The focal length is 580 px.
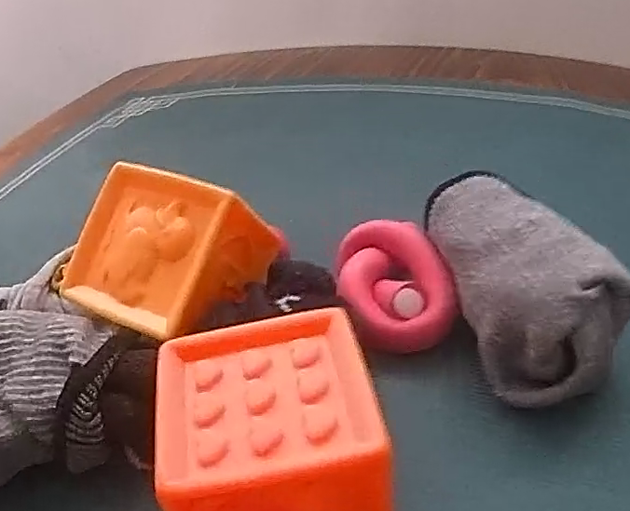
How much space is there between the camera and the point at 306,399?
0.437 ft

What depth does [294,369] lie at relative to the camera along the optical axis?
0.475 feet

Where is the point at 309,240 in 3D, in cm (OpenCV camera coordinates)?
(-0.3, -0.8, 29.5)

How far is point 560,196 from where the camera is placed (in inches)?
12.47

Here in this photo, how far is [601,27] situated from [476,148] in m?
0.40

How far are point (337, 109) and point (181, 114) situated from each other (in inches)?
6.20

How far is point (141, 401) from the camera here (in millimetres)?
166

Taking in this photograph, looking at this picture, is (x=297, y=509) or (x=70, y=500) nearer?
(x=297, y=509)

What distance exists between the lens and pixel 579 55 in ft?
2.10

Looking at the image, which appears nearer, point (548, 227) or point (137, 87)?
point (548, 227)

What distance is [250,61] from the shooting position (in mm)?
711

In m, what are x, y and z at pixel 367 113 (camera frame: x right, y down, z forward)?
(0.042, -0.119, 0.463)

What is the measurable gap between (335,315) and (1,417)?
114 millimetres

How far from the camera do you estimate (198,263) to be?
0.18 metres

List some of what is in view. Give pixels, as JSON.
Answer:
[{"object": "pink ring toy", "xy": [394, 285]}]

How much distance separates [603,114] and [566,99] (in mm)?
46

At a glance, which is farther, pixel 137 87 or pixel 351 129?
pixel 137 87

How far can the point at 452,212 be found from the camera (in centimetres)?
21.2
